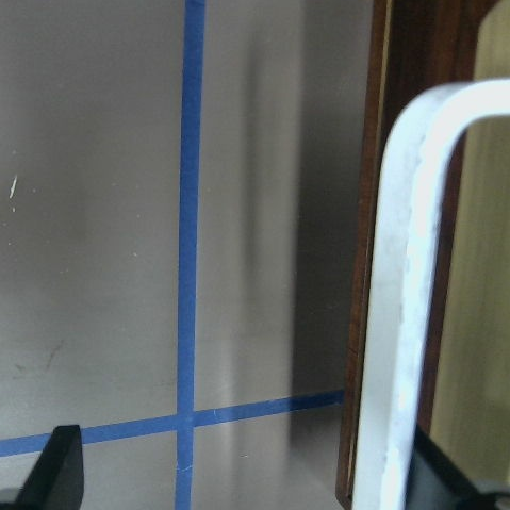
**Question:** How far into the scene is the white bent-bar handle at <429, 126>, counting from the camera?
1. 20.0 cm
2. 13.0 cm
**Answer:** 2.

**Question:** How far must I translate sideways so my jaws align with the white bent-bar handle at <429, 126>?
1. left 5.1 cm
2. right 5.1 cm
**Answer:** 2.

**Question:** Along the gripper frame's vertical axis, how far is the white bent-bar handle at <429, 126> from where the gripper points?
1. up 9.5 cm
2. down 9.5 cm
**Answer:** 1.

